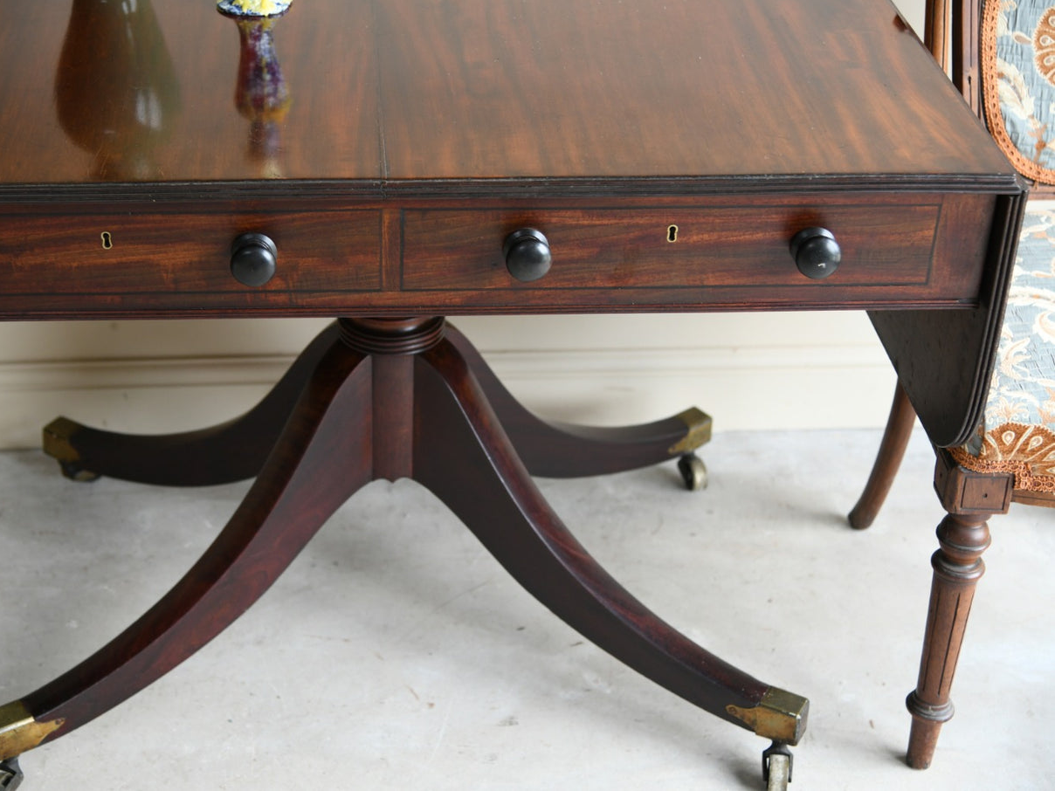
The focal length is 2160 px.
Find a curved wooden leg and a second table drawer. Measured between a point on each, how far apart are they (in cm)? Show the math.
Curved wooden leg: at (224, 567), depth ≈ 192.5 cm
Second table drawer: at (668, 244), depth ≈ 164.7 cm
Gap across the image ≈ 45.4 cm
Depth gap = 192.5 - 164.7 = 27.8 cm
Straight-line distance = sqrt(gap across the image^2 + depth gap^2) = sqrt(45.4^2 + 27.8^2) = 53.2 cm
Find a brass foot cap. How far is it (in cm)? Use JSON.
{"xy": [14, 731], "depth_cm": 187.8}
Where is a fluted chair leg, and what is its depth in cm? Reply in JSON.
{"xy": [952, 594], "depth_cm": 186.6}
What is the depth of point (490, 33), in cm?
176.8
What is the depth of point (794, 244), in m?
1.641
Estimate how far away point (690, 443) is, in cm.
227.4
